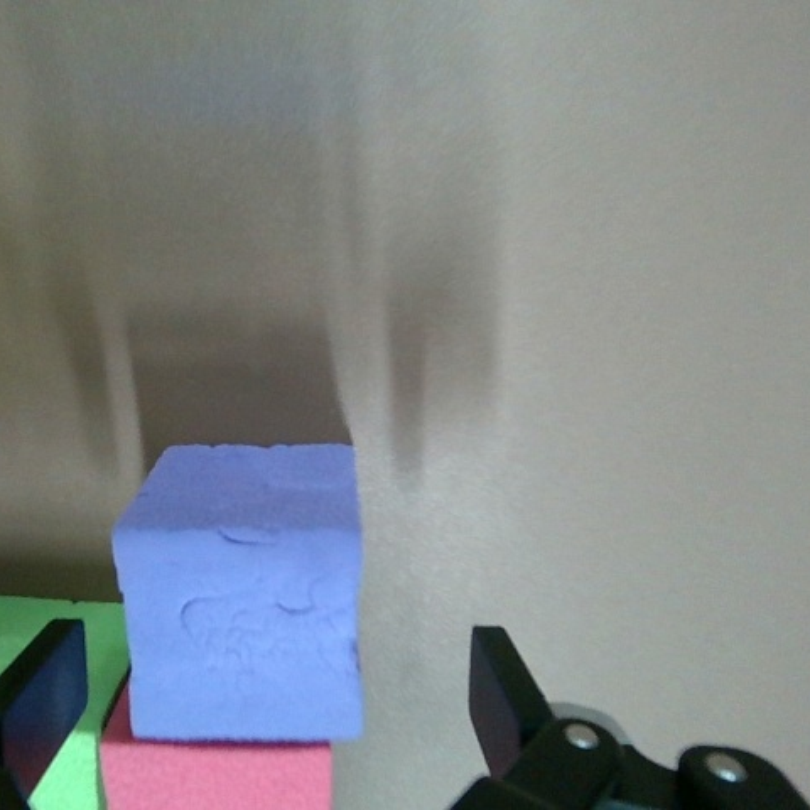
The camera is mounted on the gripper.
Question: How far above or below the gripper's pointing line does the red block at <215, 773> sit in the in-hand camera? Answer in inches. Count down as positive.
Answer: +1.0

Question: How much space is there between your fingertips and the purple block at <240, 591>? Answer in inches.
Answer: 1.4

Question: In order to align with the red block at <215, 773>, should the arm translate left or right?
Answer: left

